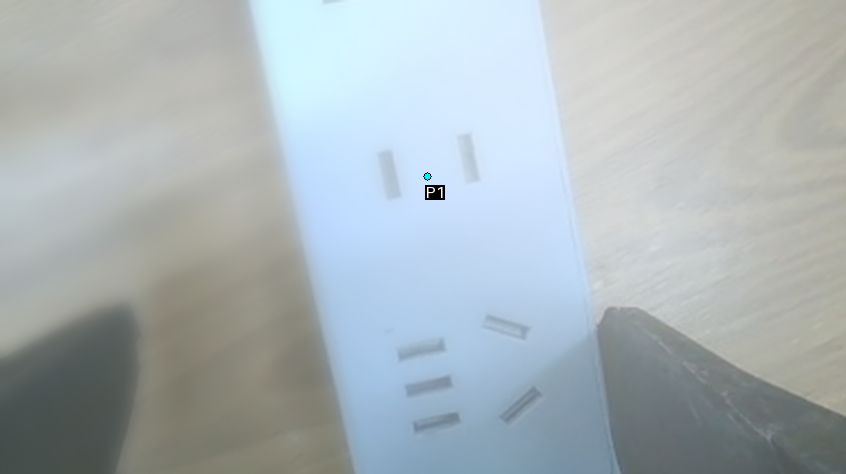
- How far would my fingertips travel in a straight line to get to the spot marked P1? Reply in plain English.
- About 3.2 centimeters.
